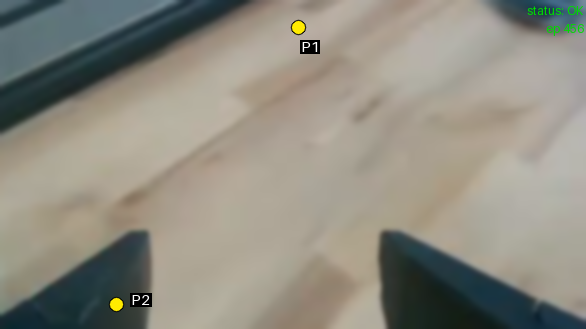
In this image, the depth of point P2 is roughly 3 inches.
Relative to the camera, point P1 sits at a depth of 17 inches.
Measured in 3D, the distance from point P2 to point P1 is 15 inches.
